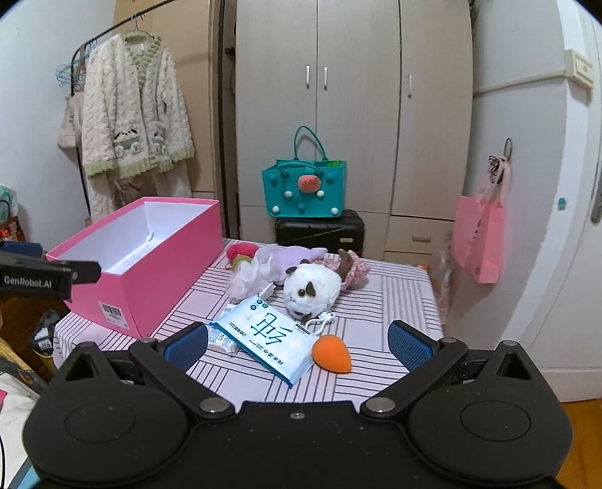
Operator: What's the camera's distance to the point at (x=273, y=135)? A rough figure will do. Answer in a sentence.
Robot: In this image, the depth of the point at (x=273, y=135) is roughly 1113 millimetres.
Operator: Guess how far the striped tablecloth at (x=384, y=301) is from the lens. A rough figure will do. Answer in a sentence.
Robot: The distance between the lens and the striped tablecloth at (x=384, y=301) is 435 millimetres.
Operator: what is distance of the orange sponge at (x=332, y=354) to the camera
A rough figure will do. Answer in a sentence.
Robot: The depth of the orange sponge at (x=332, y=354) is 303 millimetres.
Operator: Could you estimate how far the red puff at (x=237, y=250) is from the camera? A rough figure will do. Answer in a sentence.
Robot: Seen from the camera, the red puff at (x=237, y=250) lies at a depth of 496 millimetres.
